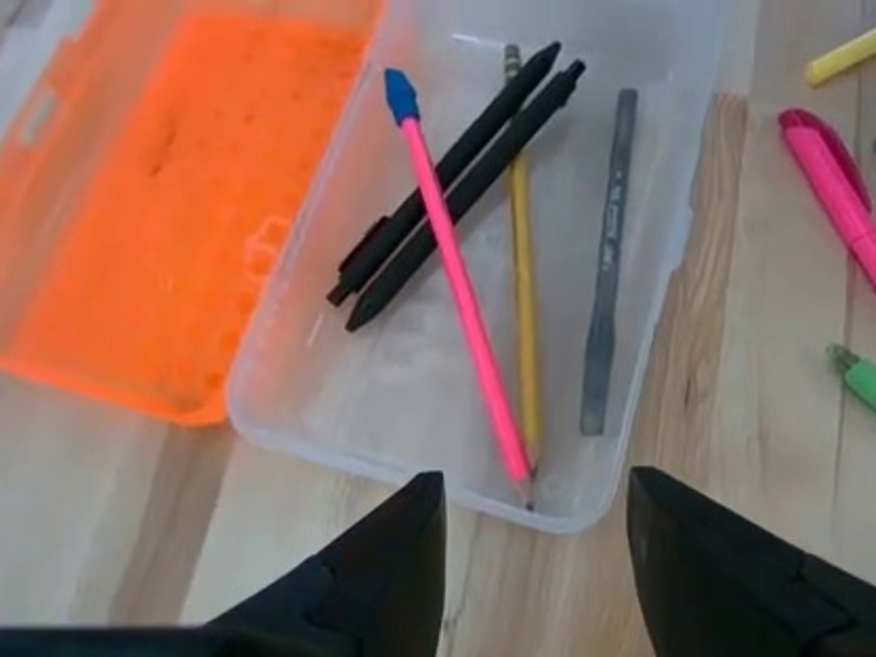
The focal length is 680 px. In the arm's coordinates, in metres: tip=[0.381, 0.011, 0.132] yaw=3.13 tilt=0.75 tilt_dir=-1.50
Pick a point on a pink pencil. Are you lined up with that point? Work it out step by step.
Pink pencil: at (400, 91)
Where the gripper would land if it went straight down: (543, 593)
Offset right in the picture ≈ -0.050 m
Offset up in the picture ≈ 0.187 m
Picture right, in the arm's axes = (cos(yaw), sin(yaw)) = (cos(3.13), sin(3.13)) = (-1.000, 0.012)
Picture up, in the arm's axes = (-sin(yaw), cos(yaw)) = (-0.012, -1.000)
Move = offset right · picture right + offset up · picture up = -0.050 · (-1.000, 0.012) + 0.187 · (-0.012, -1.000) = (0.048, -0.188) m
Goal = tip + move = (0.381, 0.011) + (0.048, -0.188) = (0.429, -0.177) m
Length of the move = √(0.048² + (-0.188)²) = 0.194 m
Lined up (within 0.02 m)? 0.194 ≥ 0.02, so no
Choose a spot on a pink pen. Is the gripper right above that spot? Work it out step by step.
Pink pen: at (820, 150)
Where the gripper would land if it went straight down: (543, 593)
Offset right in the picture ≈ 0.115 m
Offset up in the picture ≈ 0.165 m
Picture right, in the arm's axes = (cos(yaw), sin(yaw)) = (cos(3.13), sin(3.13)) = (-1.000, 0.012)
Picture up, in the arm's axes = (-sin(yaw), cos(yaw)) = (-0.012, -1.000)
Move = offset right · picture right + offset up · picture up = 0.115 · (-1.000, 0.012) + 0.165 · (-0.012, -1.000) = (-0.117, -0.164) m
Goal = tip + move = (0.381, 0.011) + (-0.117, -0.164) = (0.264, -0.153) m
Length of the move = √((-0.117)² + (-0.164)²) = 0.201 m
Lined up (within 0.02 m)? 0.201 ≥ 0.02, so no
